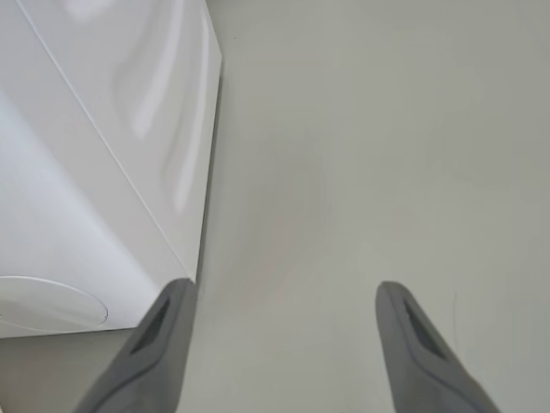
Which is the far one, point [231, 4] or point [230, 399]?

Point [231, 4].

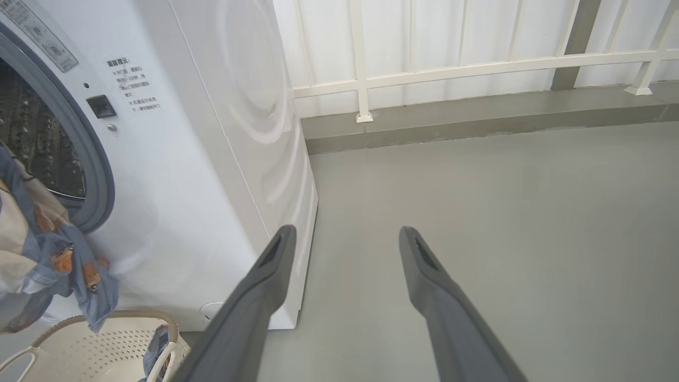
Which is the far one, point [249, 69] or point [279, 103]?

Point [279, 103].

